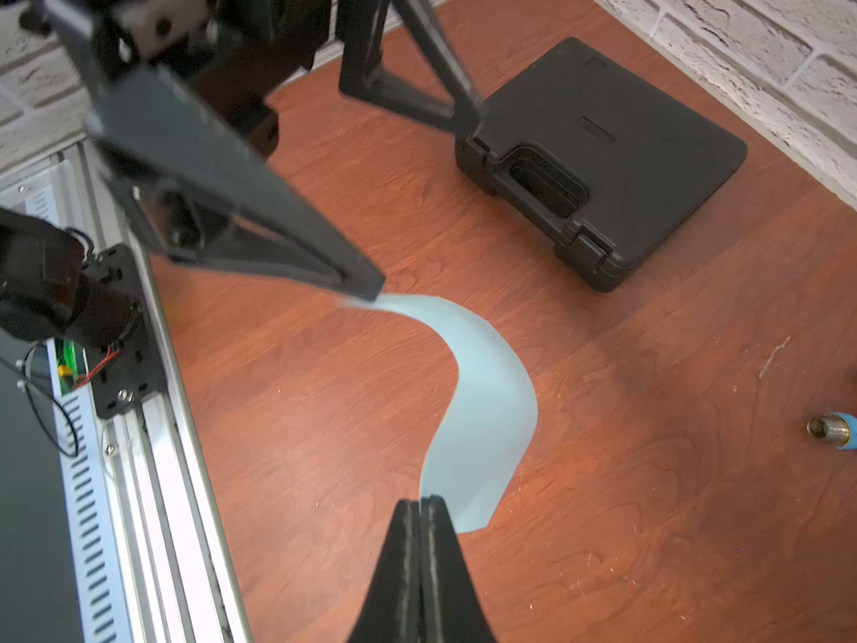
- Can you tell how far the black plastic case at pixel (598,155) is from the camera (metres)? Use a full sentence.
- The black plastic case at pixel (598,155) appears at a camera distance of 0.351 metres.
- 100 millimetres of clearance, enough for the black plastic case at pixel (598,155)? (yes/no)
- No
